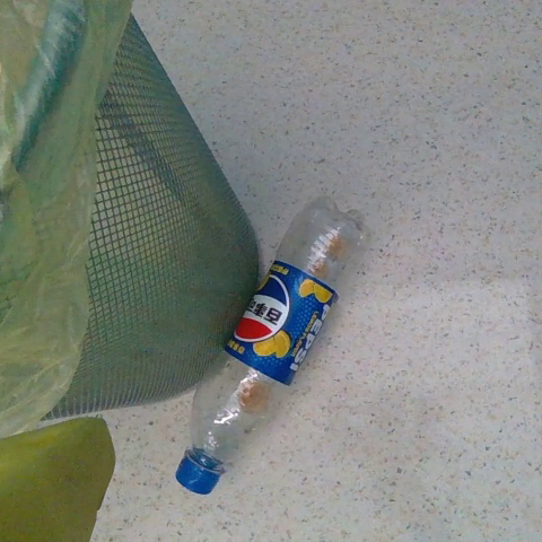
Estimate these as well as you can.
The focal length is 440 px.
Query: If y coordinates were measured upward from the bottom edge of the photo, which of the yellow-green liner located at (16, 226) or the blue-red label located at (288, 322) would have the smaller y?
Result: the blue-red label
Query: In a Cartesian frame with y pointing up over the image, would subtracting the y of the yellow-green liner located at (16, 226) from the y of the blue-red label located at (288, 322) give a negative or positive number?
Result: negative
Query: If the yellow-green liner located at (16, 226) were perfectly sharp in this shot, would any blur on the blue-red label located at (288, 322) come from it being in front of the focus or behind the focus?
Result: behind the focus
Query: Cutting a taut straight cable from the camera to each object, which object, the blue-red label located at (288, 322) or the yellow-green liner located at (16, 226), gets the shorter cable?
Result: the yellow-green liner
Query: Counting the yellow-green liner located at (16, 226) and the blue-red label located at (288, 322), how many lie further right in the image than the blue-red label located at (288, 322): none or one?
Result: none
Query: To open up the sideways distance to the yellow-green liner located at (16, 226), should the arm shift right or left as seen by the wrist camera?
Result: right
